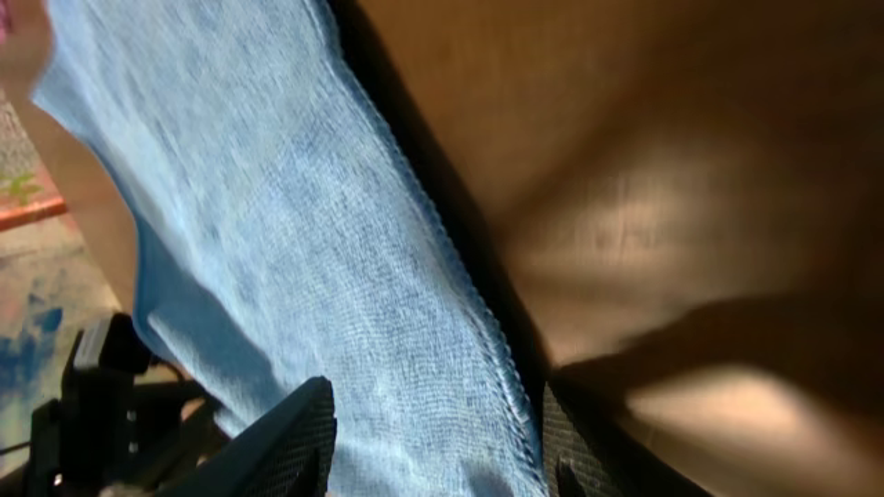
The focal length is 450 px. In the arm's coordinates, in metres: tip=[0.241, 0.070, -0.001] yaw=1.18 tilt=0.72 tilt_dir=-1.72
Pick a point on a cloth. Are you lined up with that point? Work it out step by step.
Cloth: at (305, 283)
Spot straight below the gripper: (472, 375)
Error right in the picture ≈ -0.070 m
Error up in the picture ≈ -0.011 m (measured parallel to the ground, though from here the point appears above the landing spot)
Picture right, in the arm's axes = (cos(yaw), sin(yaw)) = (cos(1.18), sin(1.18)) = (0.381, 0.925)
Picture up, in the arm's axes = (-sin(yaw), cos(yaw)) = (-0.925, 0.381)
Move = error right × picture right + error up × picture up = -0.070 × (0.381, 0.925) + (-0.011) × (-0.925, 0.381) = (-0.016, -0.069) m
Goal = tip + move = (0.241, 0.070) + (-0.016, -0.069) = (0.225, 0.001) m
Length of the move = √((-0.016)² + (-0.069)²) = 0.071 m
Lined up (within 0.02 m)? 0.071 ≥ 0.02, so no
